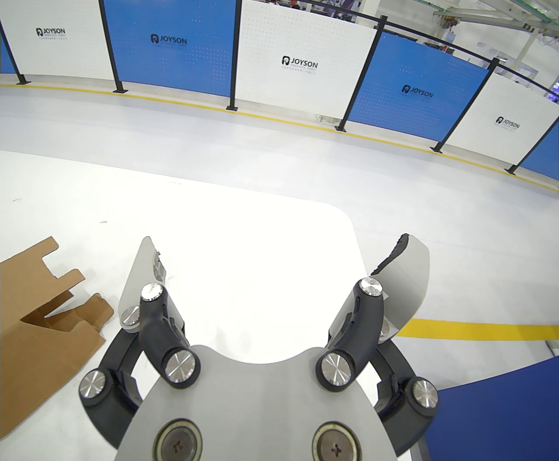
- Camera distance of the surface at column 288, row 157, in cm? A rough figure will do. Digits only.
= 190
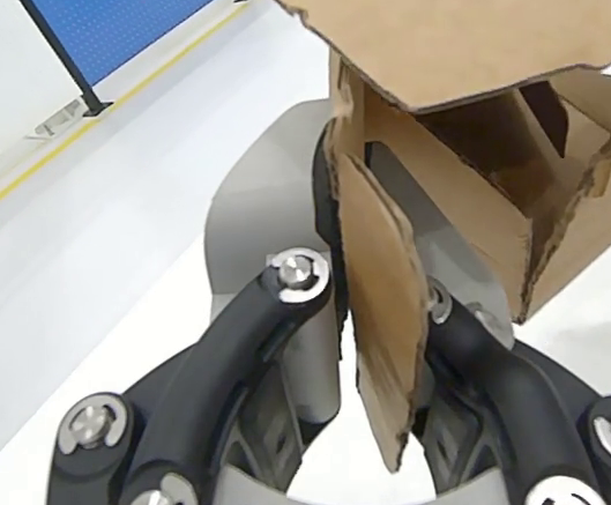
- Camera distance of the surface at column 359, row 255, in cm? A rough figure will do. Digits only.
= 10
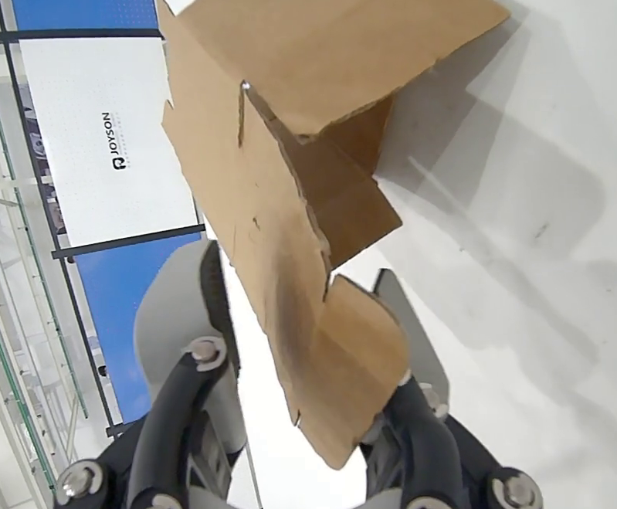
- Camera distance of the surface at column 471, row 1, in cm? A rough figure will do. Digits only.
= 12
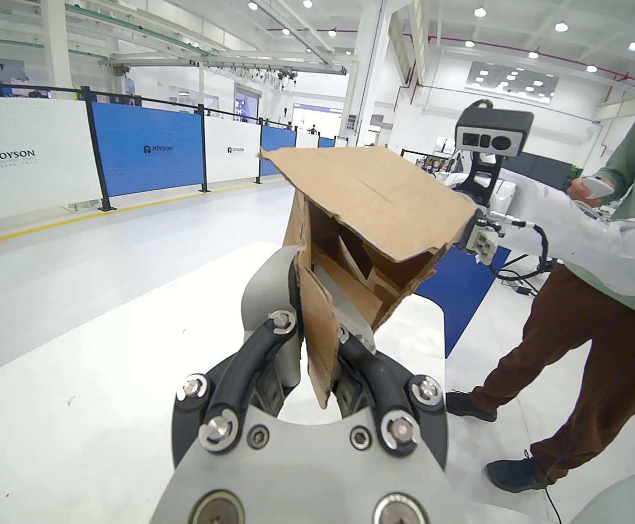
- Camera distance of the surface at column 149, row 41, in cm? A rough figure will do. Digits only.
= 451
